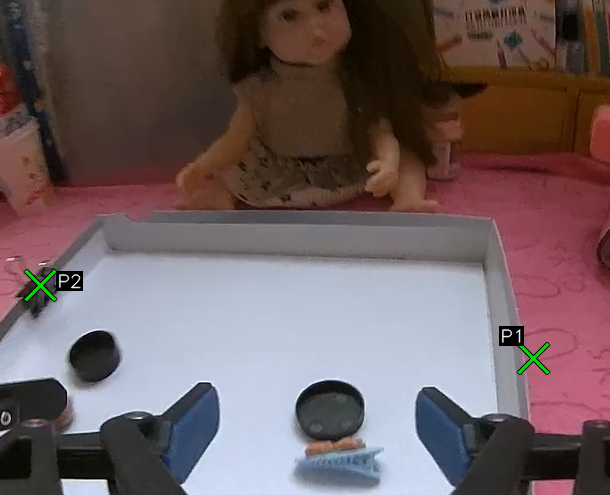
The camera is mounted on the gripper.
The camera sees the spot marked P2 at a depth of twenty-nine centimetres.
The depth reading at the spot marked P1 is twenty-three centimetres.
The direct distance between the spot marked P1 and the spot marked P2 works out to thirty-two centimetres.
